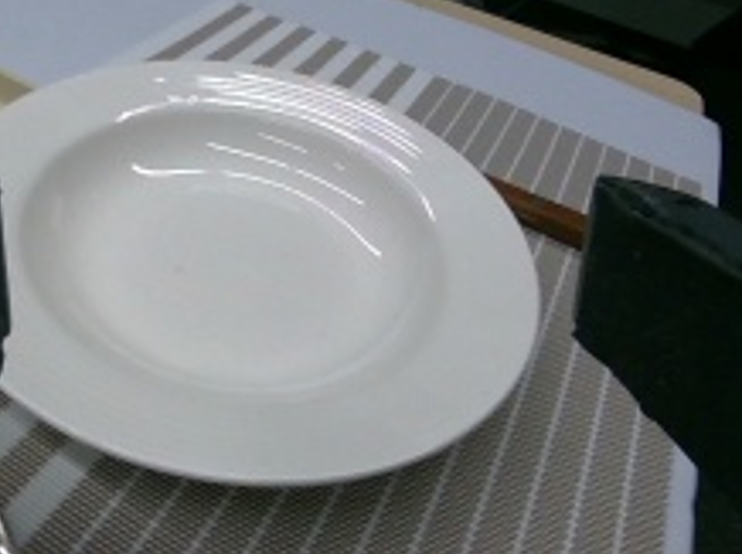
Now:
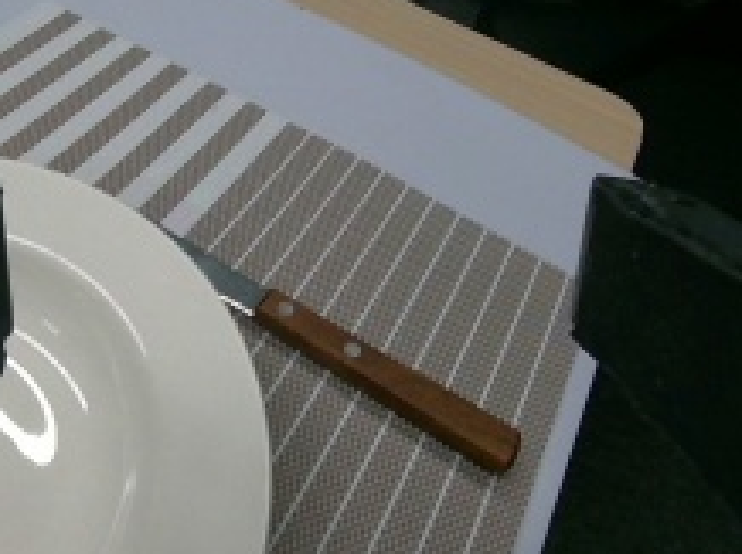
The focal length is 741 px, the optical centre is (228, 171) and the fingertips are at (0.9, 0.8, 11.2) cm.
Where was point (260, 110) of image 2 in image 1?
[410, 67]
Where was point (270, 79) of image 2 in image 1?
[410, 50]
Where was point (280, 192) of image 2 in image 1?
[444, 116]
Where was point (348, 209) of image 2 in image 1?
[498, 128]
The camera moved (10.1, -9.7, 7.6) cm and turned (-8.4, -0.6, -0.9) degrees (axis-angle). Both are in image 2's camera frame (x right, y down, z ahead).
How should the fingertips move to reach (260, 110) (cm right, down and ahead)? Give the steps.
Same point in image 1: (410, 67)
Lens distortion: small
Corrected for the turn = (410, 67) rotated by (8.4, 0.6, 0.9) degrees = (427, -44)
Shift in x = 427 - 260 = 167 px
Pixels from centre = 427 - 228 = 199 px
Depth = (focal length * move right - pixels from centre * move ahead) / shift = (741 * 10.1 - 199 * 7.6) / 167 = (7484.1 - 1512.4) / 167 = 5971.7 / 167 = 35.8 cm
Right of the camera = (x - centre x) * depth / focal length = (260 - 228) * 35.8 / 741 = 1.5 cm
Down from the camera = (y - centre y) * depth / focal length = (110 - 171) * 35.8 / 741 = -2.9 cm
Offset = (right, down, depth) - fingertips = (1.5, -2.9, 35.8) - (0.9, 0.8, 11.2) = (0.6, -3.7, 24.6) cm
If I closed now, would that point be between the fingertips? no
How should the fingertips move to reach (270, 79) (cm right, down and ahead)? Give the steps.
Same point in image 1: (410, 50)
Lens distortion: small
Corrected for the turn = (410, 50) rotated by (8.4, 0.6, 0.9) degrees = (428, -63)
Shift in x = 428 - 270 = 158 px
Pixels from centre = 428 - 228 = 200 px
Depth = (focal length * move right - pixels from centre * move ahead) / shift = (741 * 10.1 - 200 * 7.6) / 158 = (7484.1 - 1520) / 158 = 5964.1 / 158 = 37.7 cm
Right of the camera = (x - centre x) * depth / focal length = (270 - 228) * 37.7 / 741 = 2.1 cm
Down from the camera = (y - centre y) * depth / focal length = (79 - 171) * 37.7 / 741 = -4.7 cm
Offset = (right, down, depth) - fingertips = (2.1, -4.7, 37.7) - (0.9, 0.8, 11.2) = (1.2, -5.5, 26.5) cm
If I closed now, would that point be between the fingertips? no
